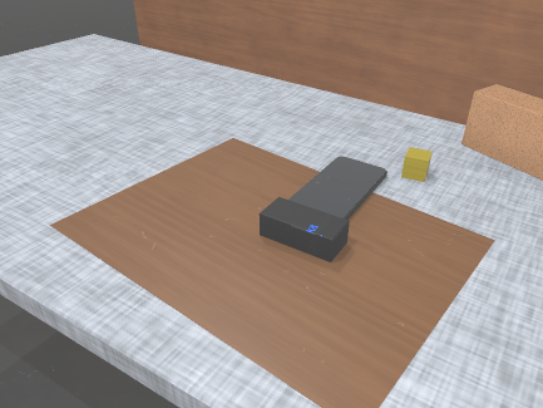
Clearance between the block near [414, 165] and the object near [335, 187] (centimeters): 2 cm
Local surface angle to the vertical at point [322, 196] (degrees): 90°
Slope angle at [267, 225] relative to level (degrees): 90°
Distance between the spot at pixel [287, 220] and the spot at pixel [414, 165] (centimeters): 20 cm
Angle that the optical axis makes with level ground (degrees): 33°
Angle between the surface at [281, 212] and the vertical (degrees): 89°
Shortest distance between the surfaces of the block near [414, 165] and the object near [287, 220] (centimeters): 15 cm
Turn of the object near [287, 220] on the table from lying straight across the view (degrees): 33°
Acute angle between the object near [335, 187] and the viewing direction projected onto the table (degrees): 33°
